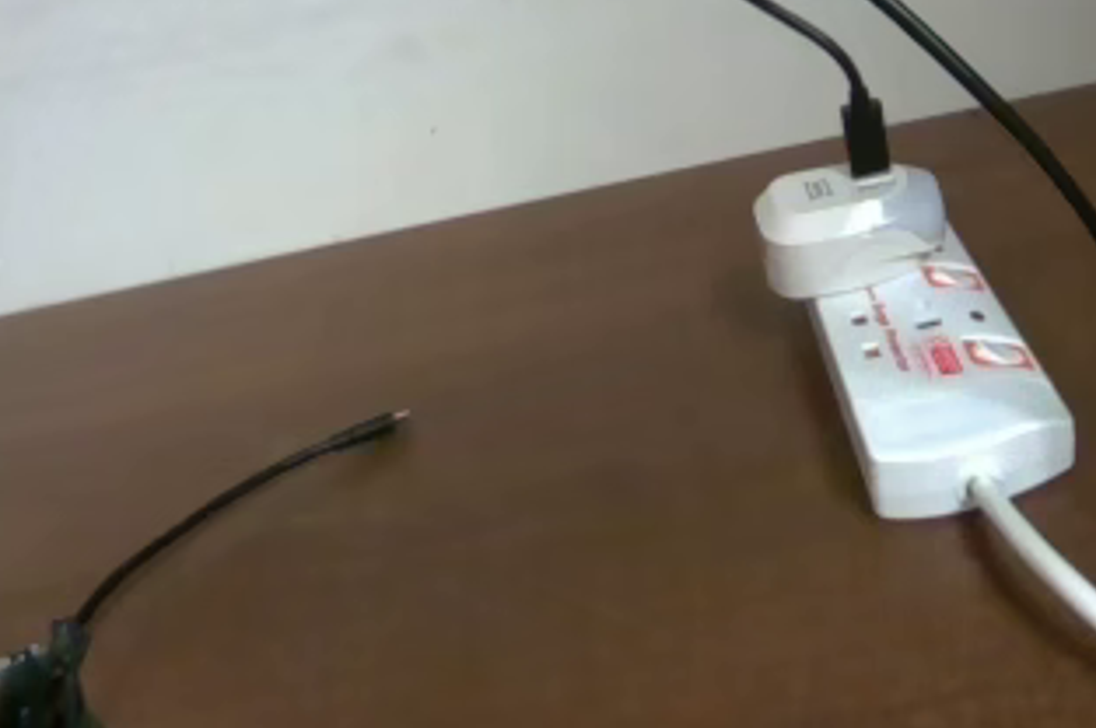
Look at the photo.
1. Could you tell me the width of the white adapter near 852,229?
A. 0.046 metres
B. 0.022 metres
A. 0.046 metres
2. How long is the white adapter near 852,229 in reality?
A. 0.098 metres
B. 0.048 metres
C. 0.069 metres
C. 0.069 metres
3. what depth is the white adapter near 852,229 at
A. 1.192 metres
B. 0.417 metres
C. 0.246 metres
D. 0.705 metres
B. 0.417 metres
